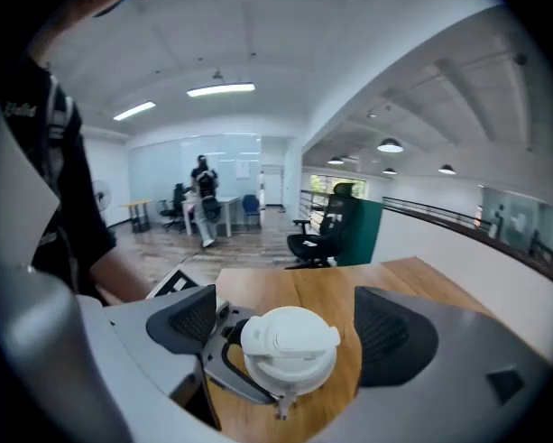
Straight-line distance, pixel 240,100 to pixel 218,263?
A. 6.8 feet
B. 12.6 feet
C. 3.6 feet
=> B. 12.6 feet
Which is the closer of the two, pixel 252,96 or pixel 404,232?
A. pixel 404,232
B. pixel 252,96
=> A. pixel 404,232
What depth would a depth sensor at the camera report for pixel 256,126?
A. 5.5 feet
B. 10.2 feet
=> B. 10.2 feet
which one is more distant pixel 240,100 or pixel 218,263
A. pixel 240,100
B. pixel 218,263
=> A. pixel 240,100
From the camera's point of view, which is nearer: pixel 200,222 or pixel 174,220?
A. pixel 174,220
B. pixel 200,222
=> B. pixel 200,222
